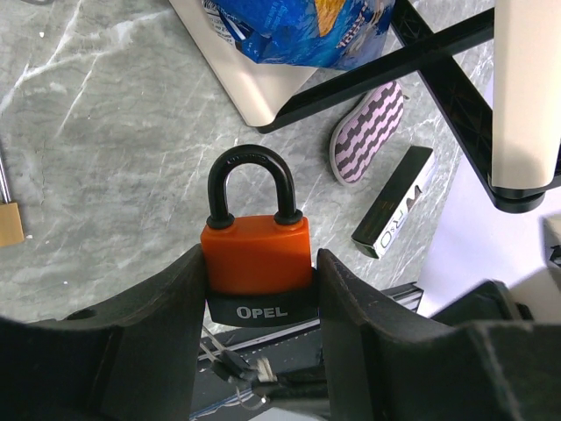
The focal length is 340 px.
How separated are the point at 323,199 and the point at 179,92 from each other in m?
0.23

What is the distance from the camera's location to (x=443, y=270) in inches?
31.48

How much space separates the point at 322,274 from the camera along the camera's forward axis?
0.12 m

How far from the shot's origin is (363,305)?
0.08 m

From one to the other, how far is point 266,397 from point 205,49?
0.793ft

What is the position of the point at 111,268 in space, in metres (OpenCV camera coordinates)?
(-0.134, 0.045, 0.273)

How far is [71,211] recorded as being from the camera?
0.782 feet

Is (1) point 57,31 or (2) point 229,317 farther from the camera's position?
(1) point 57,31

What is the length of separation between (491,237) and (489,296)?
0.67 metres

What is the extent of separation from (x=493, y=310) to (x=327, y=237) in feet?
1.05

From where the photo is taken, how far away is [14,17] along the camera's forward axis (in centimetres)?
18.7

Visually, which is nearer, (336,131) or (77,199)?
(77,199)

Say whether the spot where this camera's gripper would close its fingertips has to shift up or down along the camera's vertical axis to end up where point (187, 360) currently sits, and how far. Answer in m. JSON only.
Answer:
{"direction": "down", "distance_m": 0.027}

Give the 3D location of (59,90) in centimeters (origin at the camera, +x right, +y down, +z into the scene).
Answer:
(-13.7, -7.6, 21.1)

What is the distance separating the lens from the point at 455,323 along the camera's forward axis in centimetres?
15.8

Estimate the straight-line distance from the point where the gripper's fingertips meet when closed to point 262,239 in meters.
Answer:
0.03

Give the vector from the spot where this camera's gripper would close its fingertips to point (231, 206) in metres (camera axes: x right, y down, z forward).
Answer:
(-0.041, -0.024, 0.188)

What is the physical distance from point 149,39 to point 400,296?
69.5 centimetres

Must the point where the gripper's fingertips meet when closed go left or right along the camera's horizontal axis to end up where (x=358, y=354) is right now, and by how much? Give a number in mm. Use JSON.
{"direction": "right", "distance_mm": 21}

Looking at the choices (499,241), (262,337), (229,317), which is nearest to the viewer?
(229,317)

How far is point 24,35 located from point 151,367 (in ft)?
0.70

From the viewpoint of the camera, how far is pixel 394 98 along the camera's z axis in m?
0.44

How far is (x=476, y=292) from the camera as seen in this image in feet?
0.54

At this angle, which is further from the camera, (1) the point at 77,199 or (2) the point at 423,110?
(2) the point at 423,110

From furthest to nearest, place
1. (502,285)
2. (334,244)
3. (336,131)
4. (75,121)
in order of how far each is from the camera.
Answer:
(334,244)
(336,131)
(75,121)
(502,285)

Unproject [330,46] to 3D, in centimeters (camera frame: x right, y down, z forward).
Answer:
(3.7, -12.0, 24.7)

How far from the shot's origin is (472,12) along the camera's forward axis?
55.6 cm
